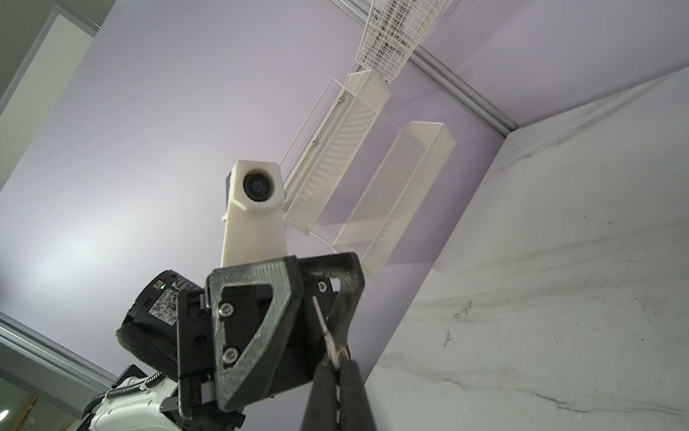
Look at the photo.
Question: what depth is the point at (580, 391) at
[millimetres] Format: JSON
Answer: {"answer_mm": 286}

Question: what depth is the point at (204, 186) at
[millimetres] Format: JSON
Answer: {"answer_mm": 636}

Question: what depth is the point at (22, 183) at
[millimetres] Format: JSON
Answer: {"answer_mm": 586}

